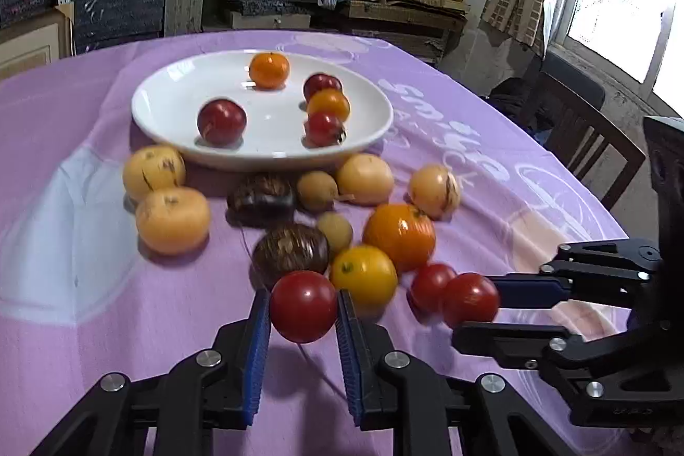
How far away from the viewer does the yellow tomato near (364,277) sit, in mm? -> 153 mm
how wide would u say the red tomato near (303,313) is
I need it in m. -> 0.024 m
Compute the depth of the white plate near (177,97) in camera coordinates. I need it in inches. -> 12.2 in
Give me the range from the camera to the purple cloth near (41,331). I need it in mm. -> 123 mm
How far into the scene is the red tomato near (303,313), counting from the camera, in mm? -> 107 mm
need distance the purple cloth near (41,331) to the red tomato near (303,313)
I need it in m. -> 0.147 m
